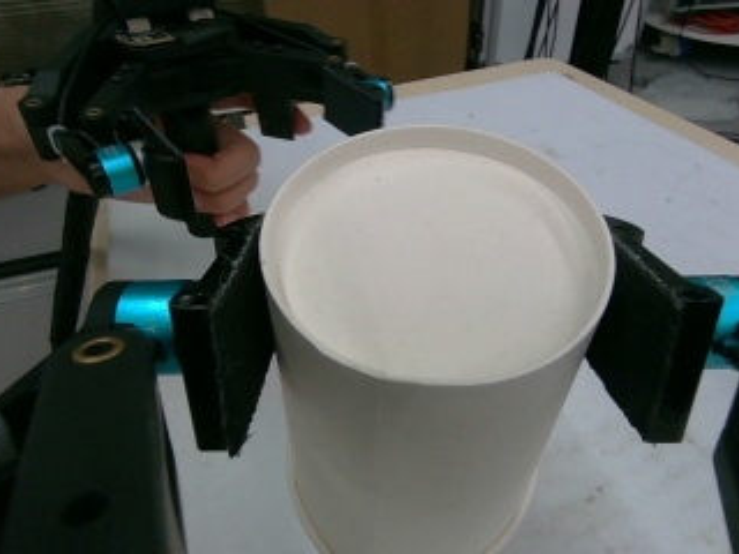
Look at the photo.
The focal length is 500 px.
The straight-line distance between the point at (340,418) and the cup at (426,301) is 0.024 meters.
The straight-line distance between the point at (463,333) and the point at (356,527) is 0.053 meters.
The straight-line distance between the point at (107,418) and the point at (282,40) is 0.205 meters.
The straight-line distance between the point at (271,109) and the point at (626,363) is 0.197 meters.
